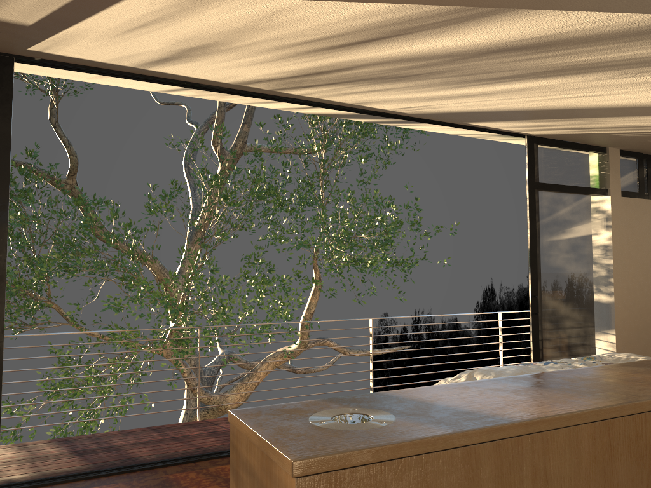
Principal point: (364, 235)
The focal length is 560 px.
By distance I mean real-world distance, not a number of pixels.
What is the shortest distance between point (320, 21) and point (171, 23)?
2.24ft

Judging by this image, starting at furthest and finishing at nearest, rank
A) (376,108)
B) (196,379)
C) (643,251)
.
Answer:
(196,379) → (643,251) → (376,108)

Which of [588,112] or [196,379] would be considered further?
[196,379]

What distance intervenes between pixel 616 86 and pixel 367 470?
2.83m

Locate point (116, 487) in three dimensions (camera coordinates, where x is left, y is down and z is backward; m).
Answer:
(1.41, 1.43, -3.19)

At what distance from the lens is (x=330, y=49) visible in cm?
265

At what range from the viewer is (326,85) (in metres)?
3.53

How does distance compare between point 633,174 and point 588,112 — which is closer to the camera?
point 588,112

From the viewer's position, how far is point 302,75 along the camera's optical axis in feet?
10.7

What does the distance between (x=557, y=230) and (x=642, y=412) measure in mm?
4503

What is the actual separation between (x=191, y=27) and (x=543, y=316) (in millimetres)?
3977

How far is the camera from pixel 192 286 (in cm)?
826

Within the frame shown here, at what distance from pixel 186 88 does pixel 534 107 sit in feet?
8.06

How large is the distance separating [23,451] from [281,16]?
11.4ft

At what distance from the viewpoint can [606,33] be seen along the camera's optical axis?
2.12 metres

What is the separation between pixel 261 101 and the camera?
4451mm

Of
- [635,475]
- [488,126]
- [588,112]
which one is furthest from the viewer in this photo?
[488,126]

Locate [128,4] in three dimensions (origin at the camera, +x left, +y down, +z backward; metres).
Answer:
(0.92, -0.90, -2.18)

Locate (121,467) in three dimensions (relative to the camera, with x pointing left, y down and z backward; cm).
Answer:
(151, 144, -349)

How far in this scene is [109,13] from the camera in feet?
7.62

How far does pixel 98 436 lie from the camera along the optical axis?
4.16 meters

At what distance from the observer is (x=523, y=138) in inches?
219
